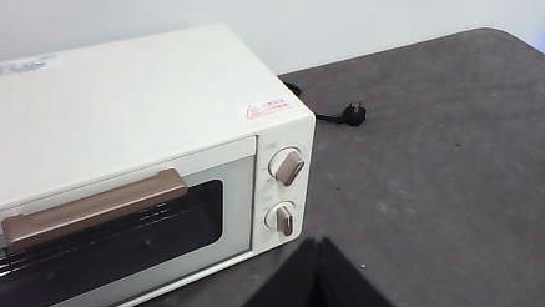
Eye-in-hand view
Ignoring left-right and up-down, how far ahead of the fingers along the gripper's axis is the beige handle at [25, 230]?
approximately 250 mm
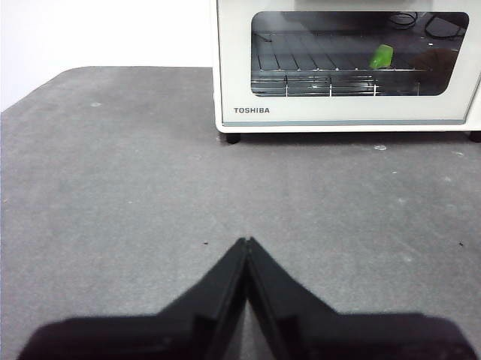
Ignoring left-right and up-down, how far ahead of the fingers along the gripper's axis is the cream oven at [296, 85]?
approximately 283 mm
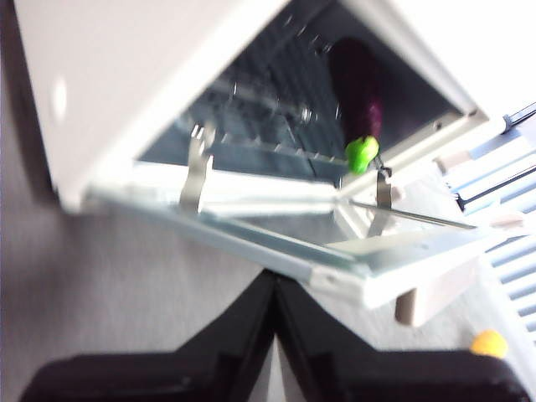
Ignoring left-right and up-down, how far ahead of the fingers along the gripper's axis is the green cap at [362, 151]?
approximately 166 mm
